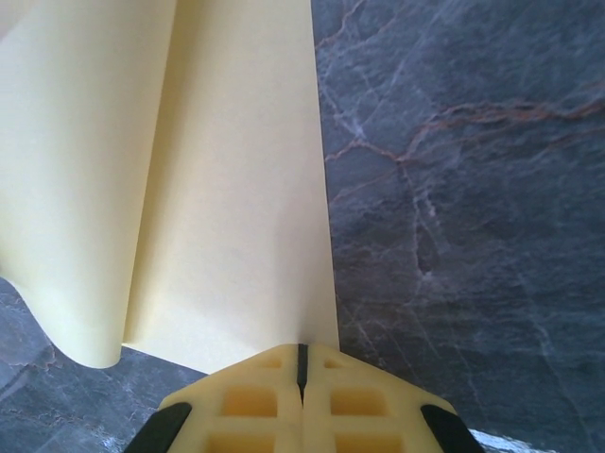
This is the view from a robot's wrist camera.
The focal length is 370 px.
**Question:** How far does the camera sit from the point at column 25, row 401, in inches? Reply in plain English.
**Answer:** The range from the camera to the point at column 25, row 401 is 8.2 inches.

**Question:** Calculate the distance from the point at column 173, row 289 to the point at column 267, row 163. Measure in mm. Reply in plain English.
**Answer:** As the crow flies, the point at column 173, row 289 to the point at column 267, row 163 is 52 millimeters.

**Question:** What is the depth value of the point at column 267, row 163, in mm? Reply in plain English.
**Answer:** In camera coordinates, the point at column 267, row 163 has a depth of 78 millimeters.

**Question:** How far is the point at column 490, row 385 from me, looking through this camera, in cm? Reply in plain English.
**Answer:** The point at column 490, row 385 sits 7.3 centimeters from the camera.

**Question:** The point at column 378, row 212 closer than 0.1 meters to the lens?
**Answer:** yes

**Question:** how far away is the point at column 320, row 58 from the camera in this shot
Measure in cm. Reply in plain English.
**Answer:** The range from the camera to the point at column 320, row 58 is 6.6 centimeters.

